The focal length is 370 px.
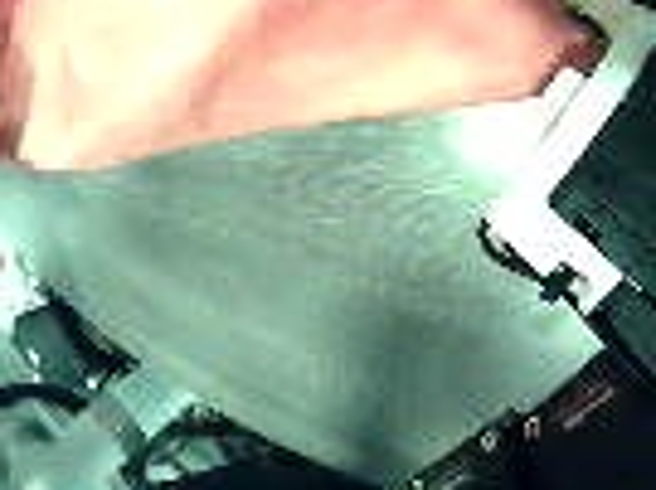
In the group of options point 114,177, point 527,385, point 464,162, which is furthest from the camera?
point 114,177

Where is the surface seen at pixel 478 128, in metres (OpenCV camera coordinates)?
(0.051, -0.040, 0.115)

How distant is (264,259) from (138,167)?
117 mm

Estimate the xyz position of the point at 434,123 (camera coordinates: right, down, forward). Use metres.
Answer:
(0.038, -0.044, 0.123)

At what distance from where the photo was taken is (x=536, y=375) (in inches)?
5.70

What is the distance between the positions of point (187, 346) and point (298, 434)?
12.4 cm

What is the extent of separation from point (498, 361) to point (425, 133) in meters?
0.108

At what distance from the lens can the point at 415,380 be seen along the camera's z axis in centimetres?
18.6

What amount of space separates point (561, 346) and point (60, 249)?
53.2 cm

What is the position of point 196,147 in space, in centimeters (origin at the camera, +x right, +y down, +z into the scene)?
(-7.3, -5.3, 19.4)

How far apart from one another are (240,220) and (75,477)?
1.584ft

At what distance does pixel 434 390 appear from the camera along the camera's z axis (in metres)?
0.181

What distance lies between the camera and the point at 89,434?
43.2cm

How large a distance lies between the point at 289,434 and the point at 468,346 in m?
0.204

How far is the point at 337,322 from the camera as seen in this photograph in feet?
0.641

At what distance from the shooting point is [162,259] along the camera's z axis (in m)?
0.268

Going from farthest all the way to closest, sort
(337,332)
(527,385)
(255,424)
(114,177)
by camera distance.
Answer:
1. (255,424)
2. (114,177)
3. (337,332)
4. (527,385)

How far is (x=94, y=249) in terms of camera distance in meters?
0.345

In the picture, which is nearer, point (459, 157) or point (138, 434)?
point (459, 157)

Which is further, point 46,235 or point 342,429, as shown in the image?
point 46,235

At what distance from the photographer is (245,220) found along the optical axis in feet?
0.648

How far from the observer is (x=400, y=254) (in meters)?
0.155
